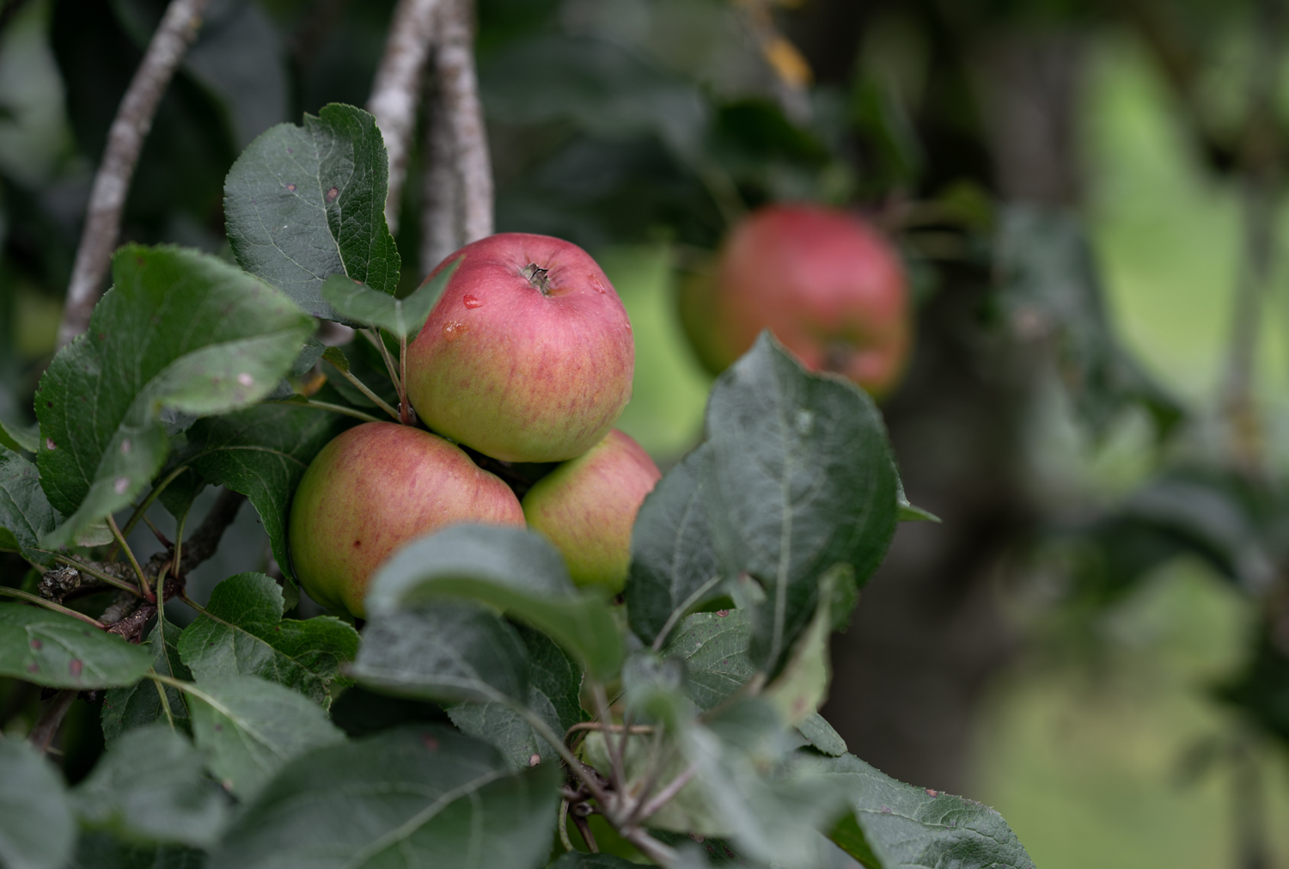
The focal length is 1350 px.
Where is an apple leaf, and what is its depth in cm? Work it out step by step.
Pixel: (794, 487)
Opposite edges: (768, 333), (784, 663)
Size in pixels = √((784 − 768)² + (663 − 333)²) = 330 px
Physical size ≈ 9.3 cm
Depth = focal length × physical size ÷ size in pixels = 1350 × 9.3 ÷ 330 = 38.0 cm
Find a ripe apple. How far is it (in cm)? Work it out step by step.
Pixel: (381, 505)
Opposite edges: (291, 549), (474, 464)
Size in pixels = √((474 − 291)² + (549 − 464)²) = 202 px
Physical size ≈ 6.3 cm
Depth = focal length × physical size ÷ size in pixels = 1350 × 6.3 ÷ 202 = 42.1 cm
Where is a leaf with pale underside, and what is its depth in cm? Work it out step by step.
Pixel: (155, 374)
Opposite edges: (41, 541), (247, 276)
Size in pixels = √((247 − 41)² + (541 − 276)²) = 336 px
Physical size ≈ 9.1 cm
Depth = focal length × physical size ÷ size in pixels = 1350 × 9.1 ÷ 336 = 36.6 cm
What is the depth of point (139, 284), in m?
0.37
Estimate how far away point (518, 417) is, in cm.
42.7
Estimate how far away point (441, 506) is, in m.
0.41
